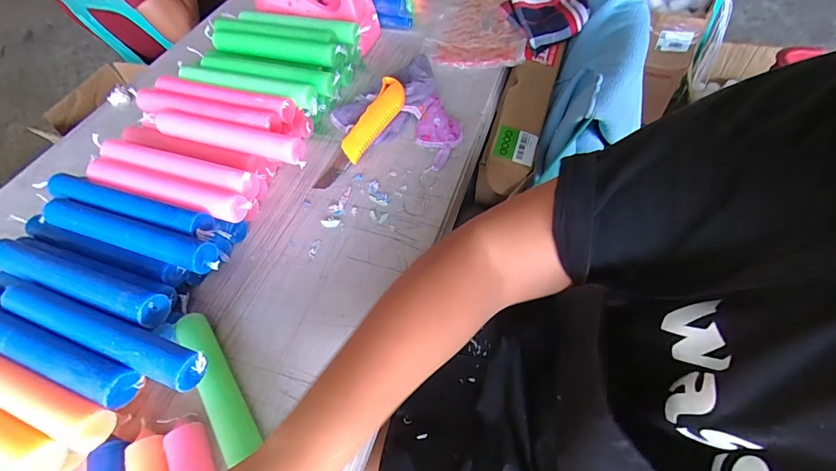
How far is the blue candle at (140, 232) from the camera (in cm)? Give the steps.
Edge pixels: (42, 210), (218, 262)
Real span: about 17.7 cm
Span in the image = sqrt((218 - 42)^2 + (262 - 210)^2) = 184 px
Focal length: about 400 px
Distance = focal length * real span / span in the image = 400 * 17.7 / 184 = 38.5 cm
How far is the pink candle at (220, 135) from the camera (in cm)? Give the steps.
Edge pixels: (152, 118), (305, 154)
Real span: about 17.9 cm
Span in the image = sqrt((305 - 152)^2 + (154 - 118)^2) = 157 px
Distance = focal length * real span / span in the image = 400 * 17.9 / 157 = 45.6 cm
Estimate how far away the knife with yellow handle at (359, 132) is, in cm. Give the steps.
Edge pixels: (397, 79), (325, 188)
Real span: about 16.6 cm
Span in the image = sqrt((397 - 325)^2 + (188 - 79)^2) = 131 px
Distance = focal length * real span / span in the image = 400 * 16.6 / 131 = 50.7 cm
